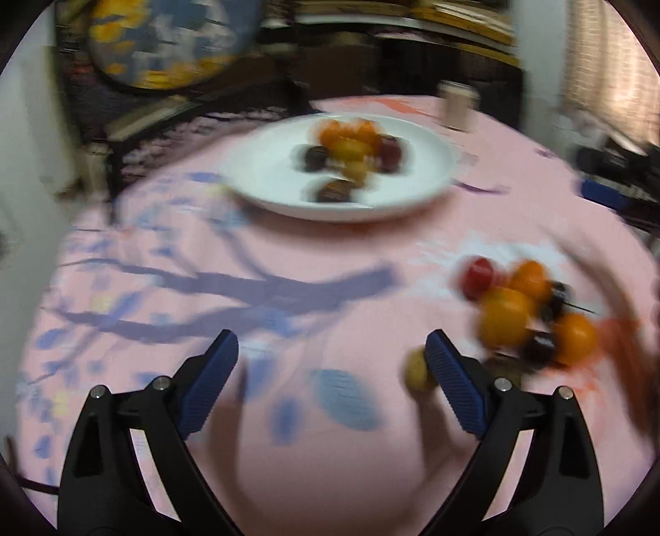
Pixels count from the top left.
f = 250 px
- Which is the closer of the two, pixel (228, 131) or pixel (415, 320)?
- pixel (415, 320)
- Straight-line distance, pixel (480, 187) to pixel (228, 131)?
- 395 millimeters
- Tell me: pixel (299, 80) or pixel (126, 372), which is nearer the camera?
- pixel (126, 372)
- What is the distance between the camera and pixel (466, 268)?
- 150 millimeters
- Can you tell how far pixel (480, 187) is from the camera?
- 248 millimeters
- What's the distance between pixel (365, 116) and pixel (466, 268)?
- 285 millimeters
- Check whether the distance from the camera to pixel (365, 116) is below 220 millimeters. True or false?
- false
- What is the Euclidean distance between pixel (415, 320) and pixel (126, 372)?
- 208 millimeters
